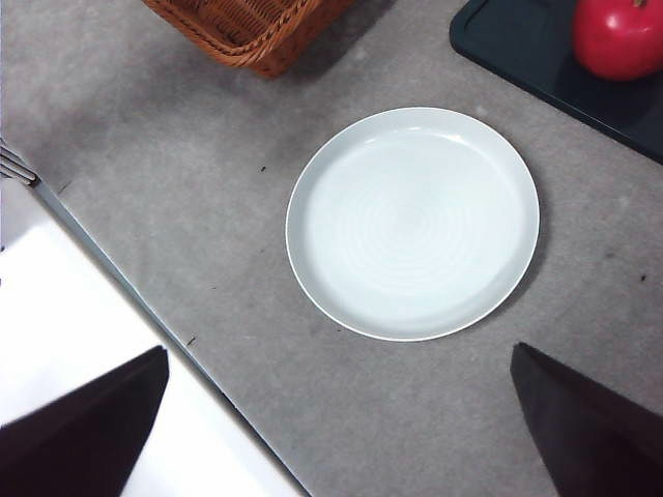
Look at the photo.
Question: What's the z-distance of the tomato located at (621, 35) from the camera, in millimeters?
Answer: 304 mm

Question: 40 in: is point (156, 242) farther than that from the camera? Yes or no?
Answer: no

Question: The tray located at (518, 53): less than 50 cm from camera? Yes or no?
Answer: yes

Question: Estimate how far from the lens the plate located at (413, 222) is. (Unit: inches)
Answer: 14.1 in

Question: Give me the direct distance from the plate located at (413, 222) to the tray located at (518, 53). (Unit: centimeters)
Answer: 16.6 cm

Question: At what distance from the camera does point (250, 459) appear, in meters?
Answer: 0.336 m

